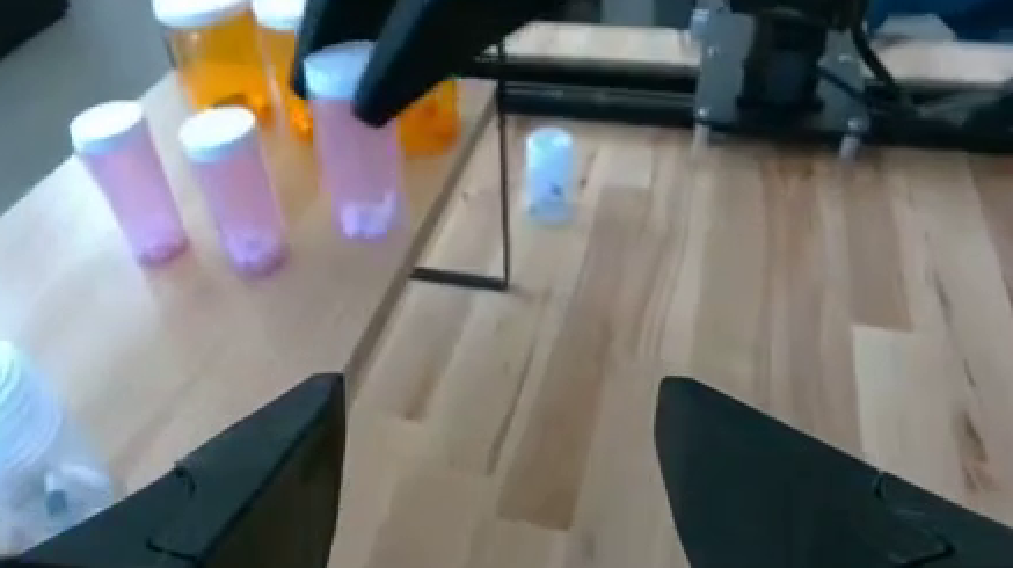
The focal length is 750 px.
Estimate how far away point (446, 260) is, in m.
0.52
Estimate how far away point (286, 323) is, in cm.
27.2
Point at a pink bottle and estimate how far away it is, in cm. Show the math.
Location: (110, 128)
Endpoints: (99, 104), (157, 263)
Size in pixels = sqrt((157 - 99)^2 + (263 - 104)^2) = 169 px
Real size ≈ 6.5 cm
Distance = focal length * real size / size in pixels = 750 * 6.5 / 169 = 28.8 cm
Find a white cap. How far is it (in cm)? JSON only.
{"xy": [198, 1], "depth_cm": 33.9}
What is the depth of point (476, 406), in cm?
41.9
